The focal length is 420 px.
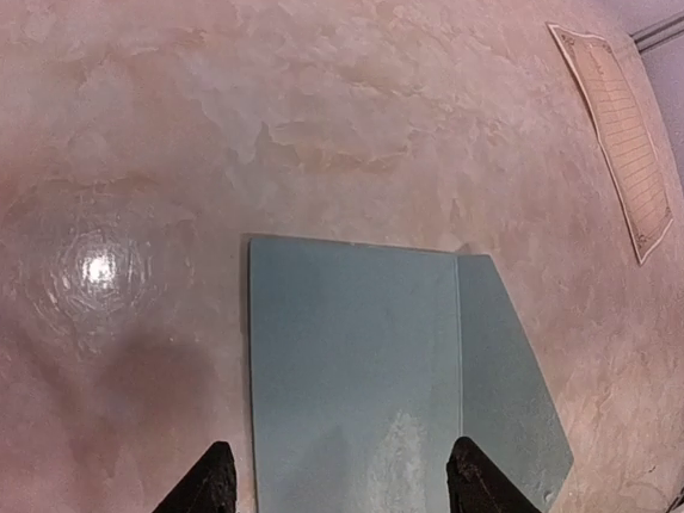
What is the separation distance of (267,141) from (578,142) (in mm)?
281

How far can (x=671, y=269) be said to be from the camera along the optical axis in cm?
40.5

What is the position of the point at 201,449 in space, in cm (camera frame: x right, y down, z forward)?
(-5.3, 7.3, 14.2)

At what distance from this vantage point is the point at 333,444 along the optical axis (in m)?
0.168

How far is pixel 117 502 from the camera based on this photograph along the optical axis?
0.400ft

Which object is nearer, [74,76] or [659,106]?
[74,76]

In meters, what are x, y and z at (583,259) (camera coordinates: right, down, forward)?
(0.184, 0.003, 0.287)

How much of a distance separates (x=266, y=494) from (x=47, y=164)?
0.156m

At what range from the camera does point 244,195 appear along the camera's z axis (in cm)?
16.8

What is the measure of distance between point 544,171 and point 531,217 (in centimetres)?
4.6

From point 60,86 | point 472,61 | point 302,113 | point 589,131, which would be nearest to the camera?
point 60,86

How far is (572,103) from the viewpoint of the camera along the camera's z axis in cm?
32.9

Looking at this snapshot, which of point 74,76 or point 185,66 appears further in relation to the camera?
point 185,66

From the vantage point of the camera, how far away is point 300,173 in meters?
0.182

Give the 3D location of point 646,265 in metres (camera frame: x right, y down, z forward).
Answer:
(0.315, 0.010, 0.358)

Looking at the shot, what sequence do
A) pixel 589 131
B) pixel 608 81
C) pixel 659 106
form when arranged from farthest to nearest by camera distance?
pixel 659 106
pixel 608 81
pixel 589 131

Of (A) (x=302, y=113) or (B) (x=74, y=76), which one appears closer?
(B) (x=74, y=76)

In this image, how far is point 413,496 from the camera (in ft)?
0.598

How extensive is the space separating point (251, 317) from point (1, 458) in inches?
4.51

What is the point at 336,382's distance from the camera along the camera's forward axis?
174mm

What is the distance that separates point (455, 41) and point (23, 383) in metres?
0.307

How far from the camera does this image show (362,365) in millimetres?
181

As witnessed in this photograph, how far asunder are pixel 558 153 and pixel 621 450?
26.5 centimetres
